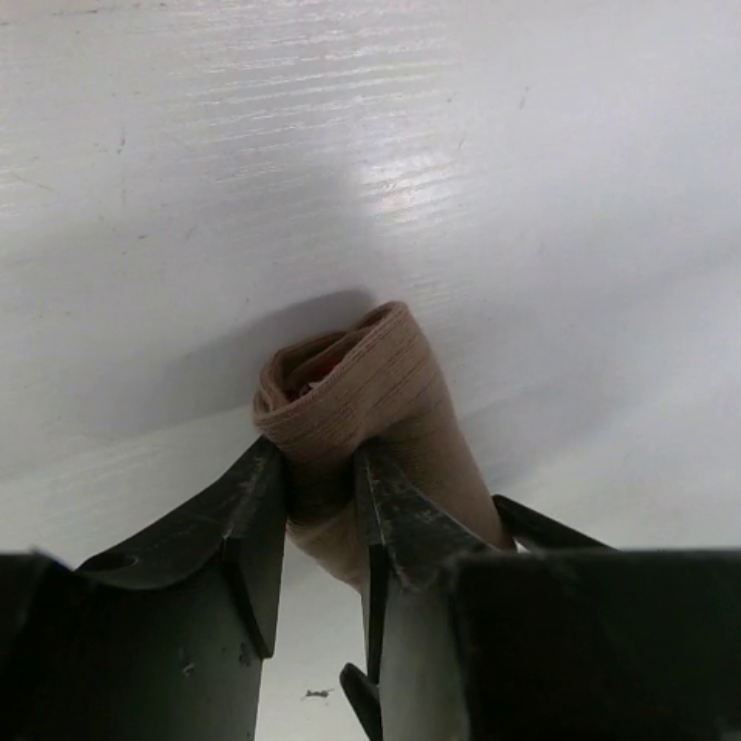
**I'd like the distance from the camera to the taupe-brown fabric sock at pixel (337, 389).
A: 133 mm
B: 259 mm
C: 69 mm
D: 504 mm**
A

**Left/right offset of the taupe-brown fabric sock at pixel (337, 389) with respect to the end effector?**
4 mm right

